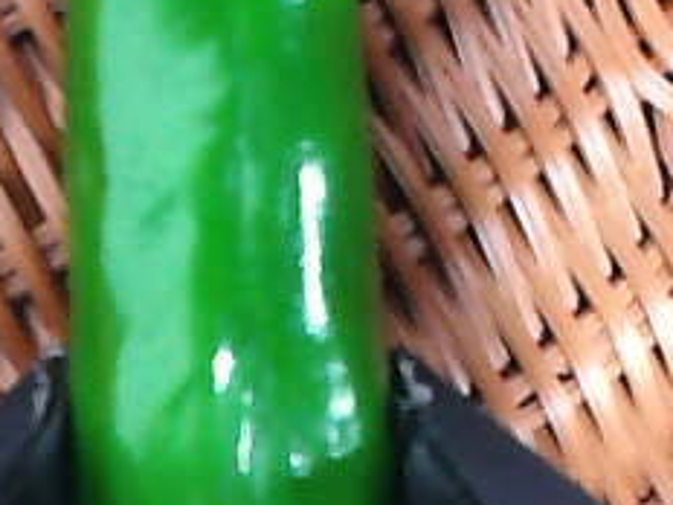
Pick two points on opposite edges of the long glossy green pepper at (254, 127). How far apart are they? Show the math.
True size ≈ 2.5 cm
Opposite edges: (69, 134), (368, 124)
Size in the image = sqrt((368 - 69)^2 + (134 - 124)^2) = 299 px
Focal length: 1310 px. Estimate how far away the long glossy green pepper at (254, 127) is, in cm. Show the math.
Distance = focal length * true size / size in the image = 1310 * 2.5 / 299 = 11.0 cm
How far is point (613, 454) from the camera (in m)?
0.148
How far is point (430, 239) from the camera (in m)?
0.145
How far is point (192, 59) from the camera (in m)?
0.105
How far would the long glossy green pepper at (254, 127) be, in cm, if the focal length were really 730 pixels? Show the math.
Distance = focal length * true size / size in the image = 730 * 2.5 / 299 = 6.1 cm
